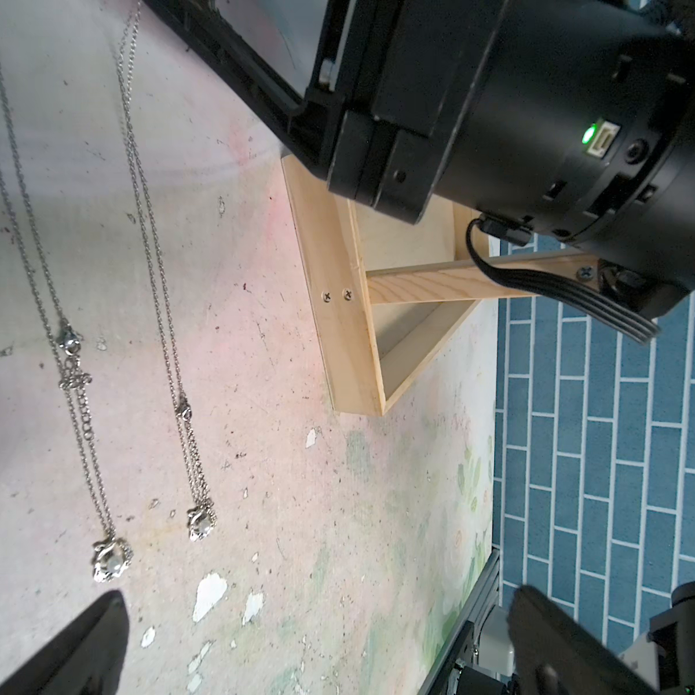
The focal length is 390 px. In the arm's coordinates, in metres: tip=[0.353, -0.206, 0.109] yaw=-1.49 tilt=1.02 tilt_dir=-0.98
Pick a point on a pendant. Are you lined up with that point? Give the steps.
Pendant: pixel (113, 553)
Spot straight below the gripper: (114, 506)
Gap right in the image ≈ 0.000 m
Gap up in the image ≈ -0.017 m
Image right, in the arm's axes = (cos(yaw), sin(yaw)) = (cos(-1.49), sin(-1.49)) = (0.081, -0.997)
Image up, in the arm's axes = (-sin(yaw), cos(yaw)) = (0.997, 0.081)
Move = gap right × image right + gap up × image up = 0.000 × (0.081, -0.997) + (-0.017) × (0.997, 0.081) = (-0.017, -0.001) m
Target = tip + move = (0.353, -0.206) + (-0.017, -0.001) = (0.336, -0.207) m
Length of the move = √((-0.017)² + (-0.001)²) = 0.017 m
Lined up (within 0.02 m)? 0.017 < 0.02, so yes
